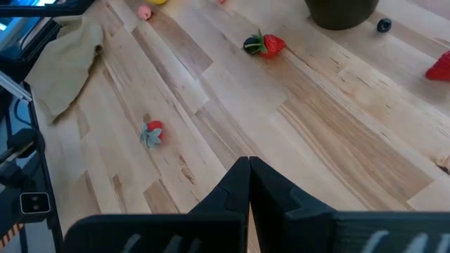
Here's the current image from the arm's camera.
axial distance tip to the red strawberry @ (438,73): 6 inches
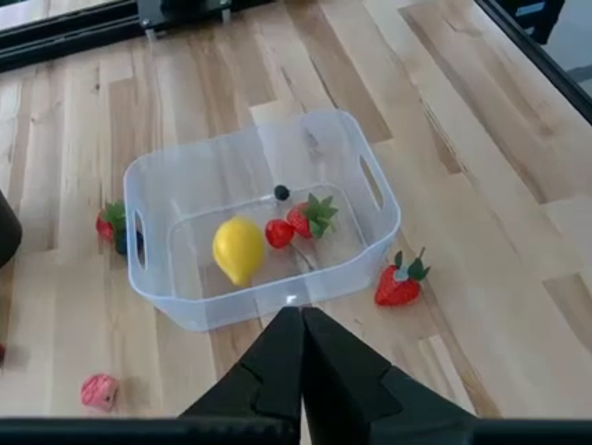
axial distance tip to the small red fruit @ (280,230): 11 inches
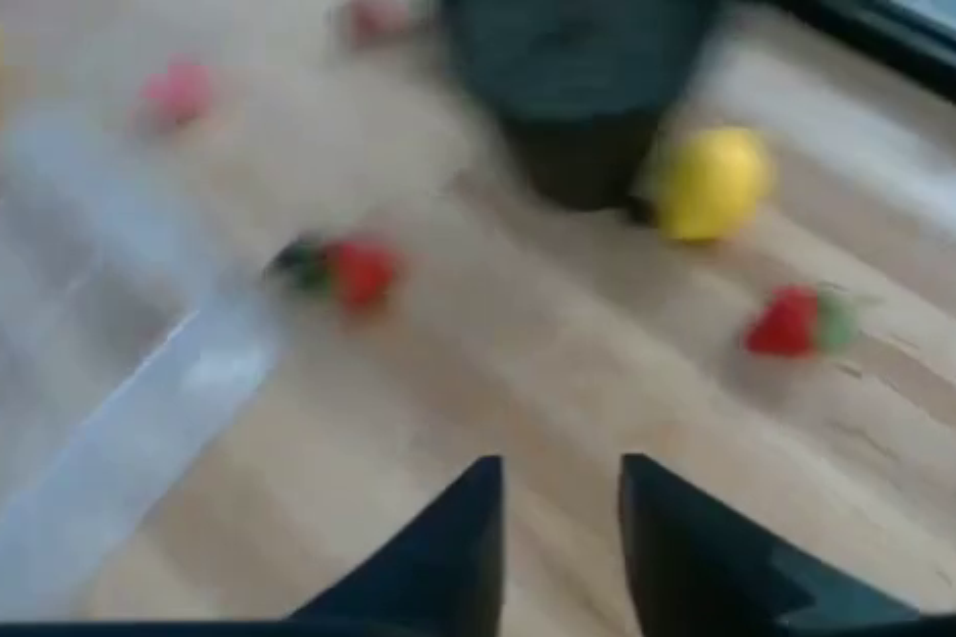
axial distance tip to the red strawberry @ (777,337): 7 inches
